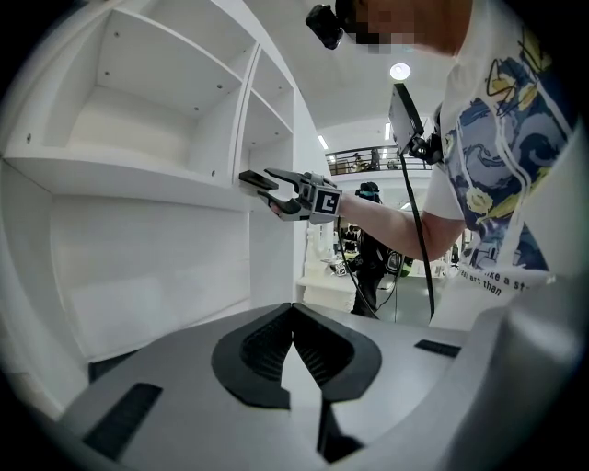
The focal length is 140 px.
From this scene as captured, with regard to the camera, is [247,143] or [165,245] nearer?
[165,245]

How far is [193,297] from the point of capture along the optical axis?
0.436 meters

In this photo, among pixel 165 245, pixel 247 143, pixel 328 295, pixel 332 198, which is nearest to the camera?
pixel 332 198

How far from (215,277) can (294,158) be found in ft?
2.139

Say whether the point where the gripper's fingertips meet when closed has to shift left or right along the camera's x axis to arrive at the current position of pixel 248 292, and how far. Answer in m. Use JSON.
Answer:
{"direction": "left", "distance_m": 0.251}

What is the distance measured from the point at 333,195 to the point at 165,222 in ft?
1.677

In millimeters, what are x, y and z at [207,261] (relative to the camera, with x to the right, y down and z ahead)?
(-346, 111, 504)

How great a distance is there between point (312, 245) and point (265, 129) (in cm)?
112.3

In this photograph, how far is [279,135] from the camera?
573mm

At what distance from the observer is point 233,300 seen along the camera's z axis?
60.7 cm

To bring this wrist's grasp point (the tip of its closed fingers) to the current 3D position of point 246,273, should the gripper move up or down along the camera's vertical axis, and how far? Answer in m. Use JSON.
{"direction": "down", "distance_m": 0.156}

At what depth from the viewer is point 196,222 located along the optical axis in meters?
0.465

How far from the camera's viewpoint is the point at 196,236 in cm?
46.5

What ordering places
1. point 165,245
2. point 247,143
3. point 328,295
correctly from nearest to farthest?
point 165,245 < point 247,143 < point 328,295

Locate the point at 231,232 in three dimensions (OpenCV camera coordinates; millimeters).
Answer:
(-290, -9, 619)

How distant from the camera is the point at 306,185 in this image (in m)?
0.284

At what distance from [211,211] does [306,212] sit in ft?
1.440

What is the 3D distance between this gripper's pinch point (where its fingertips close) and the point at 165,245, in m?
0.497

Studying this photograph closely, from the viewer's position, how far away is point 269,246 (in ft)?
2.246

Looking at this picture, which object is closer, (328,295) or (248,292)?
(248,292)

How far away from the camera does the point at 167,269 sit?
1.186ft

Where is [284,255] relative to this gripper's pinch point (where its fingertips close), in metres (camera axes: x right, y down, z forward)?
(-0.048, 0.047, 0.543)

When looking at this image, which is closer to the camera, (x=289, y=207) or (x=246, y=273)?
(x=289, y=207)

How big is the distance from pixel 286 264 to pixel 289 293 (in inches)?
5.89

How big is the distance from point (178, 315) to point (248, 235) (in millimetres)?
485

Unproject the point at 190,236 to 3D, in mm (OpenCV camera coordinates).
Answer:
(-379, 10, 442)

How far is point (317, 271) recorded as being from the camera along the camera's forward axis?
1290 mm
